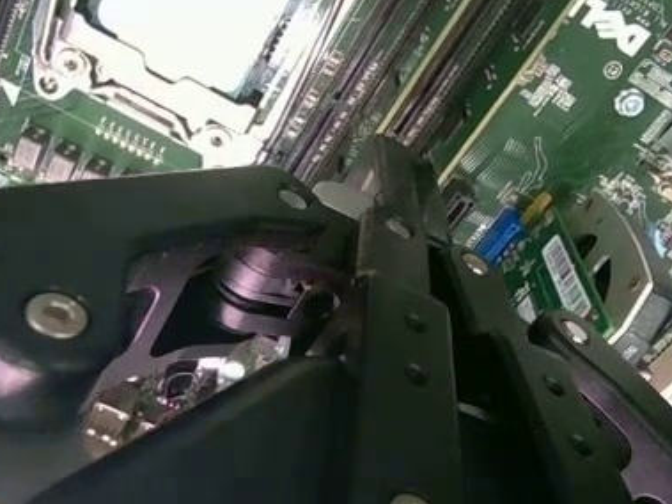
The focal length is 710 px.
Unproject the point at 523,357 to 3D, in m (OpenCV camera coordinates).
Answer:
(0.027, 0.015, 0.103)

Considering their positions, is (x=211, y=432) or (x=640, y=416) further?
(x=640, y=416)

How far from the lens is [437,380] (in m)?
0.088

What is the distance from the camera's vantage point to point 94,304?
77 millimetres

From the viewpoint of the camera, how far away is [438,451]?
0.076 metres

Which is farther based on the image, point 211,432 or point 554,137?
point 554,137

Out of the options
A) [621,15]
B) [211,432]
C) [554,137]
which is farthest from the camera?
[554,137]

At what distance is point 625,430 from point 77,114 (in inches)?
6.87

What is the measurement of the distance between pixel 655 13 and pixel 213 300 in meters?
0.147

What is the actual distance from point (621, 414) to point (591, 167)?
11.7 centimetres

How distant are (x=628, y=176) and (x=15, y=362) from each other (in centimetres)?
19.1

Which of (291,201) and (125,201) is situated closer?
(125,201)

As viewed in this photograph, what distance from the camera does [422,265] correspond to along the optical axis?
123 mm

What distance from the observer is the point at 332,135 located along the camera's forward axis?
20.9cm

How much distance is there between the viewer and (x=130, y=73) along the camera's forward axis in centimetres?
19.8

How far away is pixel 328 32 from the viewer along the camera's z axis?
0.191 m

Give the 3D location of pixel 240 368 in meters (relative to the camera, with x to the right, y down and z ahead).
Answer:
(-0.035, 0.042, 0.260)

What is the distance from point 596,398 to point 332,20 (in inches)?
4.81

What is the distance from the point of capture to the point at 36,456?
0.229 feet

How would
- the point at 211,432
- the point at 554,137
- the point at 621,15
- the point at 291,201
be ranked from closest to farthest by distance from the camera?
the point at 211,432
the point at 291,201
the point at 621,15
the point at 554,137

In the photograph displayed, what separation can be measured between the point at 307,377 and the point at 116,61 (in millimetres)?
141

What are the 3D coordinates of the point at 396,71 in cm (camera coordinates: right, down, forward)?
(1.7, -5.1, 19.7)

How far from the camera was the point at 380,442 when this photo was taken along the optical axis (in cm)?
7.4
